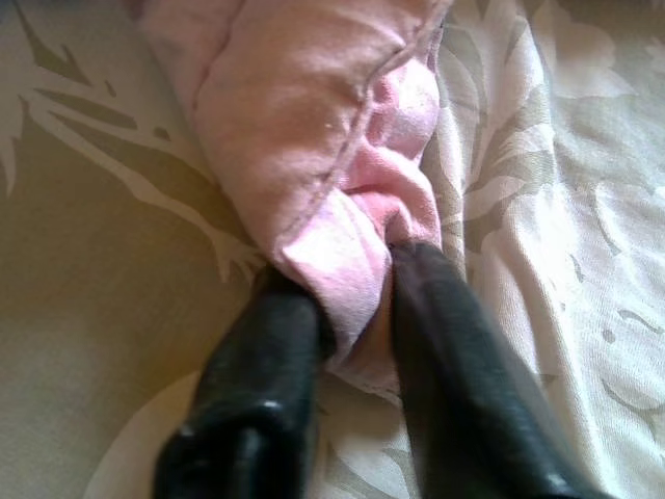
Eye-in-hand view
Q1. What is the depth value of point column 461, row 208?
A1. about 10.7 centimetres

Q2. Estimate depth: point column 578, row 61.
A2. about 13.5 centimetres

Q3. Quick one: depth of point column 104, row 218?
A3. about 9.0 centimetres

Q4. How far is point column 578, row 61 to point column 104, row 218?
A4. about 14.9 centimetres

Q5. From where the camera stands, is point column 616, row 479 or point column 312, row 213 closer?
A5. point column 312, row 213

